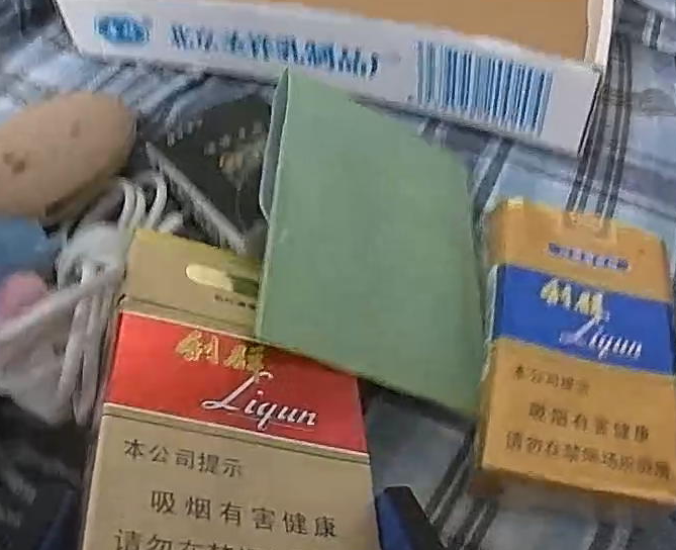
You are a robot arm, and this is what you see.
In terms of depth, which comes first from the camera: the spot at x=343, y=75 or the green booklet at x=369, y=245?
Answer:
green booklet at x=369, y=245
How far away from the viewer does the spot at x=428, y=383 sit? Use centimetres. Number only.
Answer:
14.9
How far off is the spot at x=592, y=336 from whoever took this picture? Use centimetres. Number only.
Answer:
14.9
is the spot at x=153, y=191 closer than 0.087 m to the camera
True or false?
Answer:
False
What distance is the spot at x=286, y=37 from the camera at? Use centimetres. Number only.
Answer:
22.8
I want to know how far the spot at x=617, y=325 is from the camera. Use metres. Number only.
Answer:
0.151
